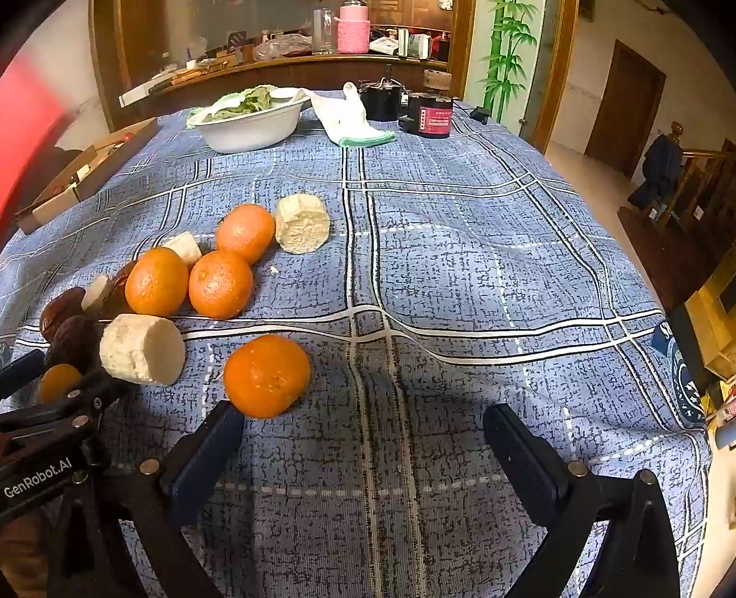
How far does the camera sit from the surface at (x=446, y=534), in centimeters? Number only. 7.7
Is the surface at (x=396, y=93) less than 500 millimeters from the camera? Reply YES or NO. YES
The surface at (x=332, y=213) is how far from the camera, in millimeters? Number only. 187
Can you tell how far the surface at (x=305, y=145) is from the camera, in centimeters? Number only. 27.4
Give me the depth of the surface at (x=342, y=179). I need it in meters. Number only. 0.231
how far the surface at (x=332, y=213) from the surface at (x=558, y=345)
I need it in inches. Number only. 6.2
